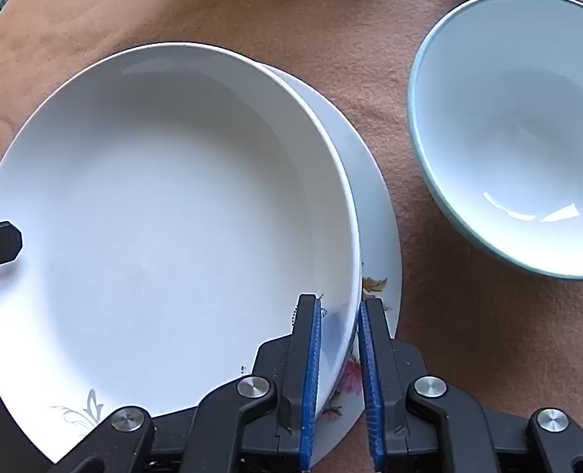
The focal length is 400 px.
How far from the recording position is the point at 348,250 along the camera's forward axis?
118mm

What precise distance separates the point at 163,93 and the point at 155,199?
0.149 ft

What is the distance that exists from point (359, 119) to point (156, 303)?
12.2cm

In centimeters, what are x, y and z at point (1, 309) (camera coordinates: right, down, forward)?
(-13.9, 3.7, 15.5)

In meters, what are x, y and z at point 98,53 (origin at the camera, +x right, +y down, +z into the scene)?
(-0.136, -0.121, 0.234)

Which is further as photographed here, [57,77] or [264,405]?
[57,77]

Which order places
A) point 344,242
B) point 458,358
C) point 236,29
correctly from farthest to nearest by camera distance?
1. point 236,29
2. point 458,358
3. point 344,242

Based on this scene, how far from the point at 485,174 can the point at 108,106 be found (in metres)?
0.17

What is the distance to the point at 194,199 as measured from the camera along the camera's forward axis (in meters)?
0.16

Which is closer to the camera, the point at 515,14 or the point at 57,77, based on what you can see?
the point at 515,14

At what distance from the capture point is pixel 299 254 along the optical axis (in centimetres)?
14.3

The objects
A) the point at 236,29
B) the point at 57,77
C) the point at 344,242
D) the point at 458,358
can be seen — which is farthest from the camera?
the point at 57,77

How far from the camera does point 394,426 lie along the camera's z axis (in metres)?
0.07

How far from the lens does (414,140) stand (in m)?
0.12

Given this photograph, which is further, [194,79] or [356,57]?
[356,57]

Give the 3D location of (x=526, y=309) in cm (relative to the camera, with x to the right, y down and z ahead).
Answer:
(9.8, 3.3, 14.7)

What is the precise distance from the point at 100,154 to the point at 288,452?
16.0 cm

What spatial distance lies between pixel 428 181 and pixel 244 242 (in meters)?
0.07

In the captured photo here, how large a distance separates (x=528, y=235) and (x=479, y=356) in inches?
2.15

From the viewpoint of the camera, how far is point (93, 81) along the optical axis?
158 mm

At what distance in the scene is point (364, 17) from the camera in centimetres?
19.0

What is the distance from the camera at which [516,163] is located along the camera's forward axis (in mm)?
147

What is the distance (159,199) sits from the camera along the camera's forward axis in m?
0.17
